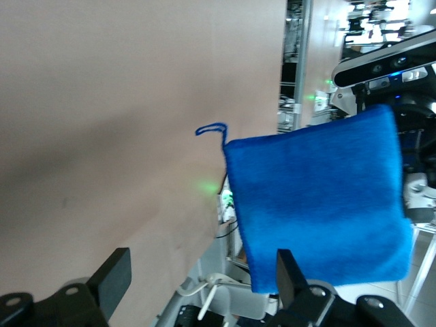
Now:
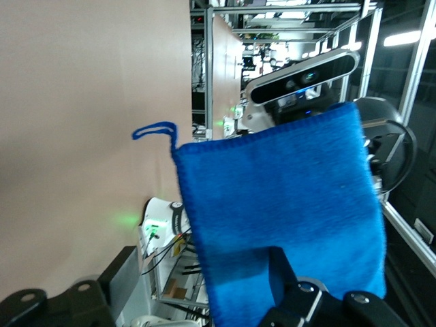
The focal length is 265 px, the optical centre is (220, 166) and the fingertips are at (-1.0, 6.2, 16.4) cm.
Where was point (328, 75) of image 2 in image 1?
[427, 58]
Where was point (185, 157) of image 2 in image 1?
[232, 150]
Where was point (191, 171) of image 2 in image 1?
[236, 161]
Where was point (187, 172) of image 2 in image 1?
[232, 162]
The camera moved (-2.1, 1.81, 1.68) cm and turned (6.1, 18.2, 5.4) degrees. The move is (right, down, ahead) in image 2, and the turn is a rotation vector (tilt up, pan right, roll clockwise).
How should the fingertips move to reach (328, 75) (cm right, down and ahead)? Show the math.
Same point in image 1: (427, 58)
Lens distortion: small
Without the rotation = (427, 58) rotated by (-6.1, -18.2, -5.4) degrees = (304, 92)
Parallax in x = 304 - 328 = -24 px
Pixels from centre = 304 - 220 = 84 px
Depth = (focal length · move right - pixels from centre · move ahead) / parallax = (265 · (-2.1) - 84 · 1.68) / (-24) = (-556.5 - 141.12) / (-24) = -697.62 / (-24) = 29.1 cm
Right of the camera ≈ 12.0 cm
Down from the camera ≈ -10.1 cm
Offset = (right, down, depth) - fingertips = (12.0, -10.1, 29.1) - (-1.0, 6.2, 16.4) = (13.0, -16.3, 12.7) cm
Is that point where the fingertips would close? no
